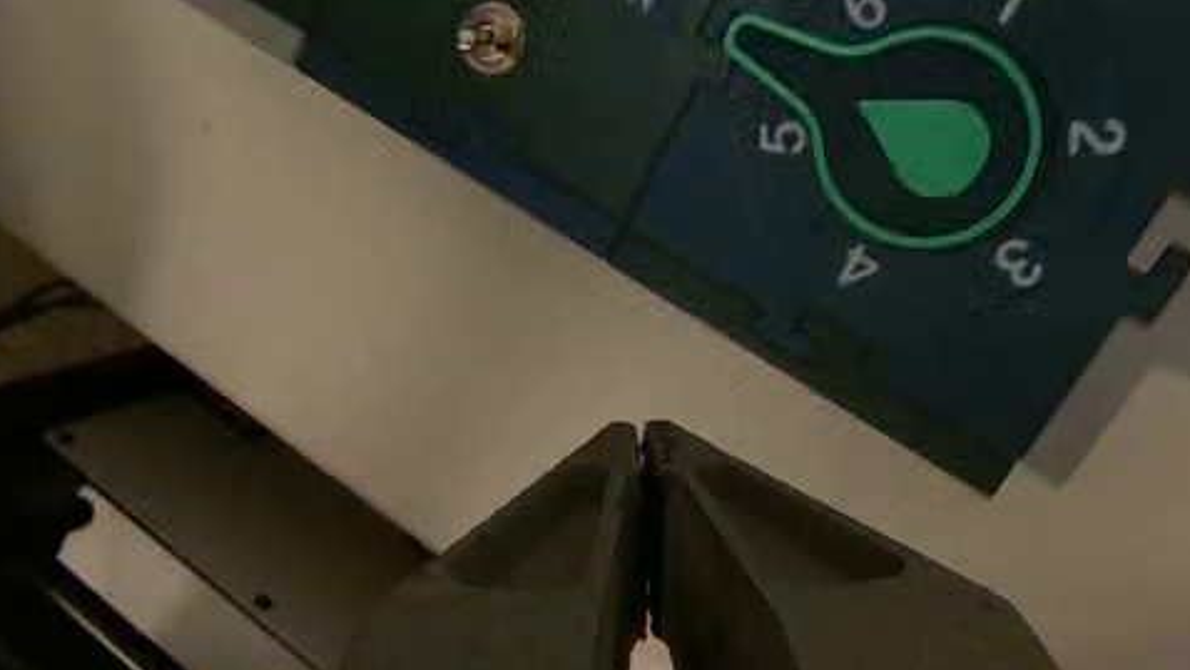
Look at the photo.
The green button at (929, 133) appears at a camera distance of 20cm.
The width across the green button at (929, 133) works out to 2cm.
